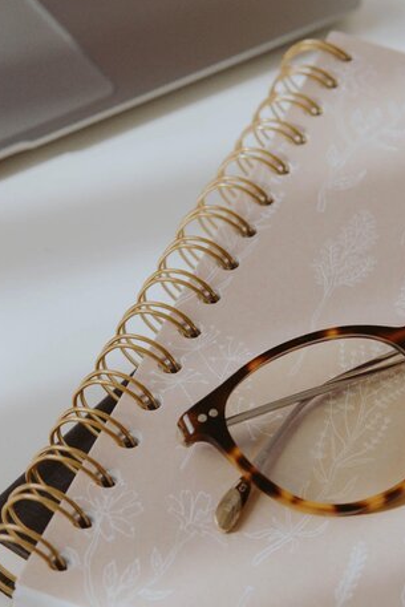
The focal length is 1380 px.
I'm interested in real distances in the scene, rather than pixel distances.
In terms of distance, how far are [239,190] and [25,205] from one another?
13 cm

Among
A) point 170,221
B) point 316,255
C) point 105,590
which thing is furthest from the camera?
point 170,221

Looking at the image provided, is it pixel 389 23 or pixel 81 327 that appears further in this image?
pixel 389 23

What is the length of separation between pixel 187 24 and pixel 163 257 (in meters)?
0.20

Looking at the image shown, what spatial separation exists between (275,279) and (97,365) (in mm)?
72

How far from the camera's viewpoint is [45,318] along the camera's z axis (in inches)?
22.2

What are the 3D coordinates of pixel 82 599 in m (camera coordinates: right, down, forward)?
(-0.04, 0.09, 0.40)

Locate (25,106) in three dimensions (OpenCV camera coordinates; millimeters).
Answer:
(-77, -85, 606)

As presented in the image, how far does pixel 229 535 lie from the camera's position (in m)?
0.42

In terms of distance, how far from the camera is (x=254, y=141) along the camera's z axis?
0.60 metres

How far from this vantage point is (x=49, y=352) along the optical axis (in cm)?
55

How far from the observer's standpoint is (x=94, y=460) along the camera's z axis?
0.44 meters

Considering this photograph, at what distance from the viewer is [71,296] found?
1.87 feet

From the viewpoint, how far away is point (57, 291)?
0.57 m

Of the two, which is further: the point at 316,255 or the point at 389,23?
the point at 389,23

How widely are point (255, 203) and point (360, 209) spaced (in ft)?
0.12

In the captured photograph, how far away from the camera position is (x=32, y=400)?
535 mm

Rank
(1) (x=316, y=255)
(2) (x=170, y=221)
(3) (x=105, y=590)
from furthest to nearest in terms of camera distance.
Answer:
(2) (x=170, y=221) → (1) (x=316, y=255) → (3) (x=105, y=590)

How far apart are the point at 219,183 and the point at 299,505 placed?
0.45 feet

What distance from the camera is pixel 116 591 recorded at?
40 centimetres

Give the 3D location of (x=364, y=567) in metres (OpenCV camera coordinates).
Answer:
(0.05, 0.08, 0.41)

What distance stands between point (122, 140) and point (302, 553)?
0.87ft
